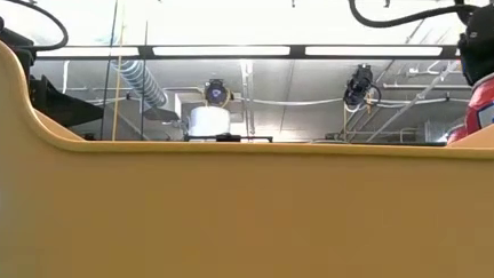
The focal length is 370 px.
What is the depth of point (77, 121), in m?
0.476
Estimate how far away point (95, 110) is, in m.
0.484
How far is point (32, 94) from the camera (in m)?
0.429
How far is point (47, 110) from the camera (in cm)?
45.4
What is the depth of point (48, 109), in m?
0.455
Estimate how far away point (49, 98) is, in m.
0.457
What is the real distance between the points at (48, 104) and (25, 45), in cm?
7.2
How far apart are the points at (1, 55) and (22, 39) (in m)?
0.085
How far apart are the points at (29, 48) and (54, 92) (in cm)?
6.5
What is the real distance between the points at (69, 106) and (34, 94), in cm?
4.1
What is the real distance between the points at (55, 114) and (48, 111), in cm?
0.9
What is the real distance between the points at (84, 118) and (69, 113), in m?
0.018
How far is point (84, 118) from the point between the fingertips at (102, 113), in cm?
2.7
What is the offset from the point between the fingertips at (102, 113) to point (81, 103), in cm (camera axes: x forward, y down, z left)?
-2.0, -0.9, 1.8
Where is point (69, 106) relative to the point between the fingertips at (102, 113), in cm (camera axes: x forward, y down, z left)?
-2.8, -0.2, 3.0
